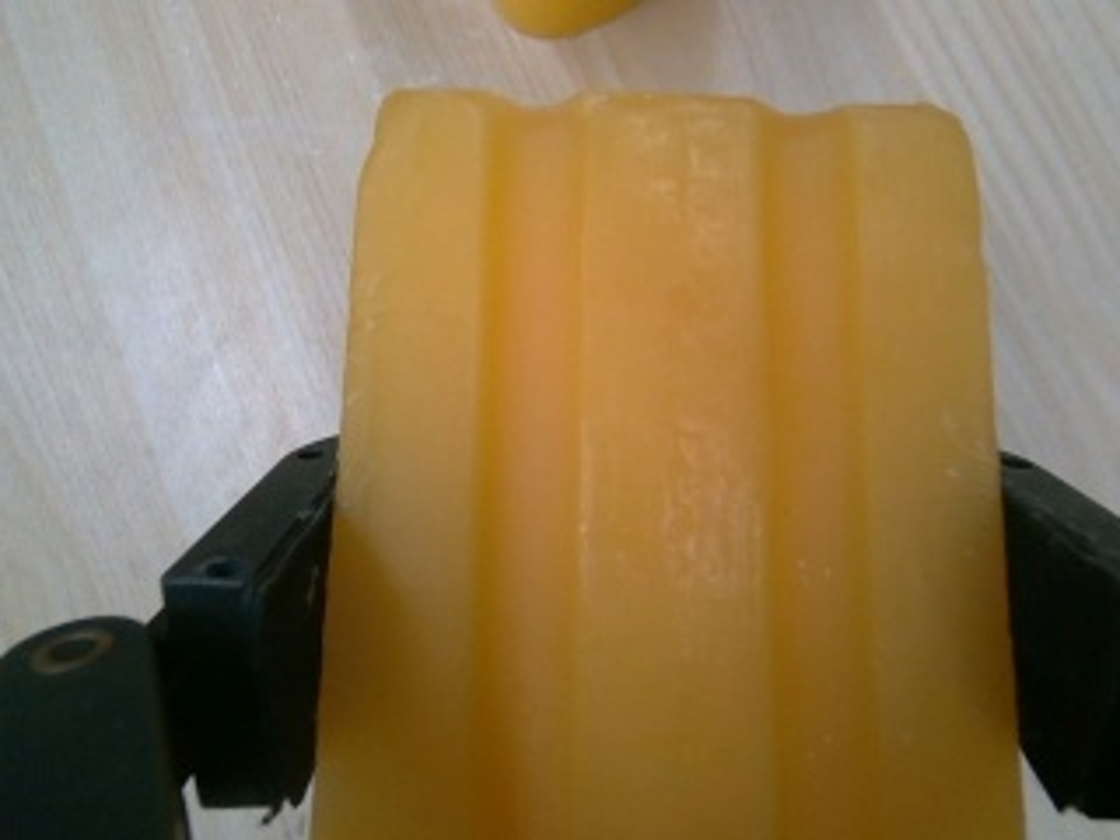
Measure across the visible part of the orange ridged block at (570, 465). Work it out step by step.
Physical span ≈ 6.6 cm
Edges: (341, 465), (995, 465)
Apparent span = 995 - 341 = 654 px
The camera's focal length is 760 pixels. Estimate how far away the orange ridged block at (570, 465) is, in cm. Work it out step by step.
Depth = focal length × physical span / apparent span = 760 × 6.6 / 654 = 7.7 cm
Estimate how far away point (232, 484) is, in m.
0.158
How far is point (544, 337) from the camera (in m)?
0.079
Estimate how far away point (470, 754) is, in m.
0.072
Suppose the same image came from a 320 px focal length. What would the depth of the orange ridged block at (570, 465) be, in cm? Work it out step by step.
Depth = focal length × physical span / apparent span = 320 × 6.6 / 654 = 3.2 cm
